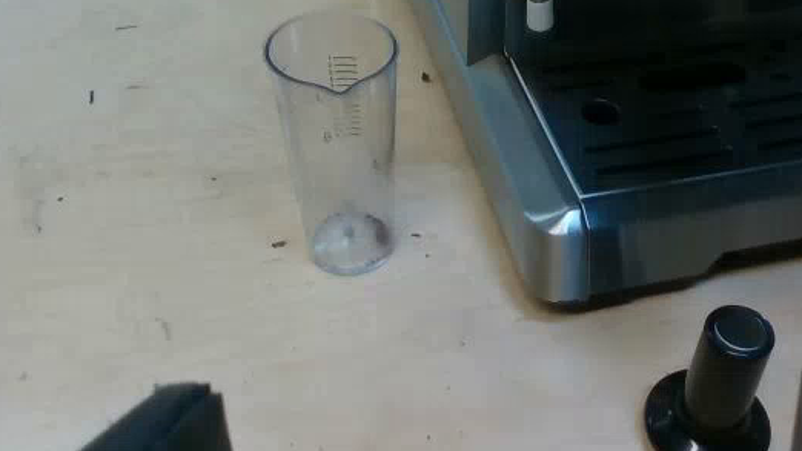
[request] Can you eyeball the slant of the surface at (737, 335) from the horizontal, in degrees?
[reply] 10
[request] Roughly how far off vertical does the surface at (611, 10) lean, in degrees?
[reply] 1
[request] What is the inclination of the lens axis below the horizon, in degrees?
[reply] 45
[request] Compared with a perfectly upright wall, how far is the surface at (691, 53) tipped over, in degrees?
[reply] 89
